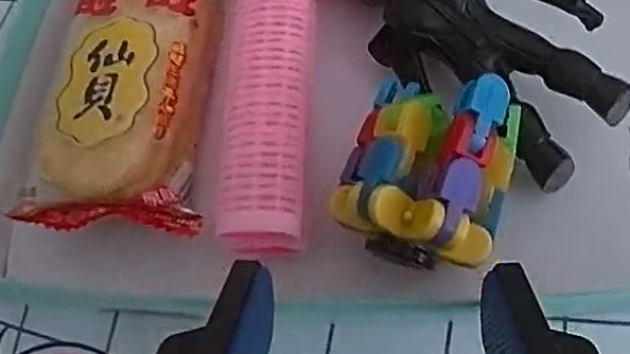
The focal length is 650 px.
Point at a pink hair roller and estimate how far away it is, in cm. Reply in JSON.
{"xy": [266, 92], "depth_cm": 17.2}
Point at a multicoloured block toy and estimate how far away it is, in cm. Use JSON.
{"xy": [429, 172], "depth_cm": 14.6}
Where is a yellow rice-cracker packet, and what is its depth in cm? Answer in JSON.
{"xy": [126, 98], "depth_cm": 16.3}
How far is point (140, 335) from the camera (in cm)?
15.4
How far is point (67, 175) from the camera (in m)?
0.152
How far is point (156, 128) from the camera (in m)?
0.161
